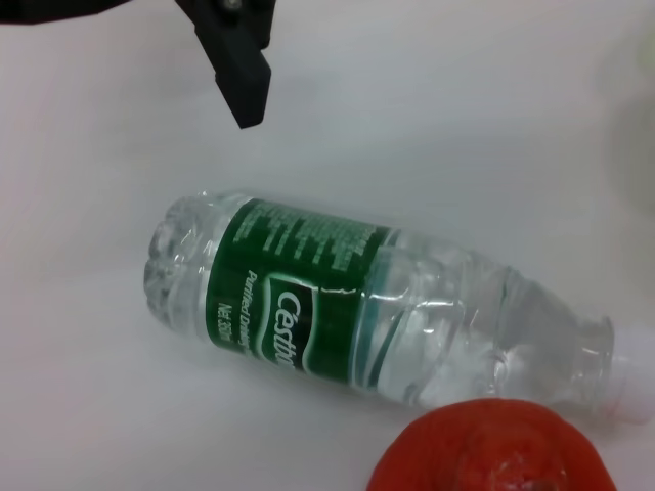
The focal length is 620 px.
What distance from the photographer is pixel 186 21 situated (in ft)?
1.229

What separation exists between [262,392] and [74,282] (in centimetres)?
10.6

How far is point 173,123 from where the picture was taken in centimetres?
33.2

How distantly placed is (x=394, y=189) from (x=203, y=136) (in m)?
0.106

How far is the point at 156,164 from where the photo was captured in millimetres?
318

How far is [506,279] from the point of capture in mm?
215

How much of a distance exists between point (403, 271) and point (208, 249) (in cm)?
7.0

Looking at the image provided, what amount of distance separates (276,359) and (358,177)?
0.369 feet

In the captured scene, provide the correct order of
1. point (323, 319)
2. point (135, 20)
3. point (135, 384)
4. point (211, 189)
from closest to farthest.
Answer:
point (323, 319) < point (135, 384) < point (211, 189) < point (135, 20)

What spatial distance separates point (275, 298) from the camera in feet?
0.688

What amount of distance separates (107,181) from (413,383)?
0.194 metres

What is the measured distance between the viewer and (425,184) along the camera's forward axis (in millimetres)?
294

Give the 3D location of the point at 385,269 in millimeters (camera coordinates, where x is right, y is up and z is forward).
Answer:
(17, -8, 209)

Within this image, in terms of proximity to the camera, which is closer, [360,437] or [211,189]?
[360,437]

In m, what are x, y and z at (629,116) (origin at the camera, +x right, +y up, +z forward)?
(0.143, 0.063, 0.303)

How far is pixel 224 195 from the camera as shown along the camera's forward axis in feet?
0.774

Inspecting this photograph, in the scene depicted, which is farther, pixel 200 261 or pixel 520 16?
pixel 520 16

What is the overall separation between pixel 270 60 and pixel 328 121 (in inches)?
2.31

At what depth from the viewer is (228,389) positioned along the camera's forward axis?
252 millimetres

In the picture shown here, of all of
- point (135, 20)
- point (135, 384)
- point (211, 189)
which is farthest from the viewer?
point (135, 20)

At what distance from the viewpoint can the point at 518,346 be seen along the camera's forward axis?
0.683 feet

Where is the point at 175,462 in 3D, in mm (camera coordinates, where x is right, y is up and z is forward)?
(-61, -83, 239)

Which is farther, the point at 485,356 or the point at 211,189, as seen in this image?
the point at 211,189
